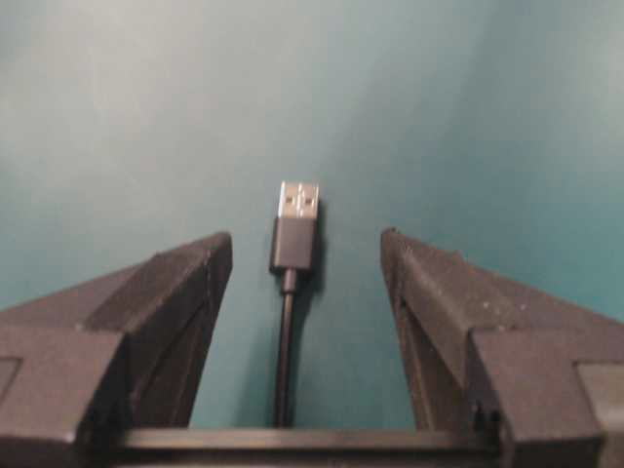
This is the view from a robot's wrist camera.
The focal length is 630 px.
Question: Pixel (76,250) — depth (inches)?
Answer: About 7.4 inches

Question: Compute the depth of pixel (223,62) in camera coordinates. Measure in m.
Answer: About 0.225 metres

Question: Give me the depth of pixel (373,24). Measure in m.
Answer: About 0.237 metres

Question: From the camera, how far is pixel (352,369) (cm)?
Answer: About 17.4 centimetres

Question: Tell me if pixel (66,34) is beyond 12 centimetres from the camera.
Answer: Yes

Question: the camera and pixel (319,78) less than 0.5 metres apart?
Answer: Yes

